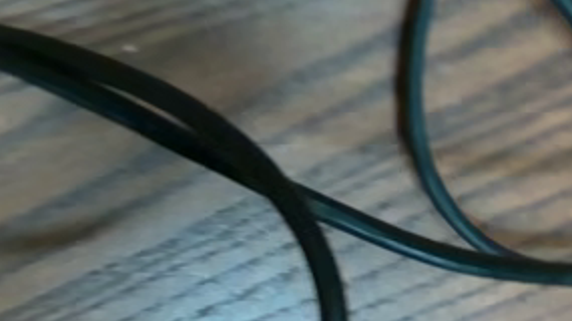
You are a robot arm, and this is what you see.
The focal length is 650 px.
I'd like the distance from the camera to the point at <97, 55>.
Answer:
13.6 centimetres
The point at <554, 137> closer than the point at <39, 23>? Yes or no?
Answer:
No
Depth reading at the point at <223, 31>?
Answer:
14.1 centimetres
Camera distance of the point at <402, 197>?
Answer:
15.7 centimetres
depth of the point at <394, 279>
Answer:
16.1 centimetres
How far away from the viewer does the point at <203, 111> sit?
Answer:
14.1 centimetres
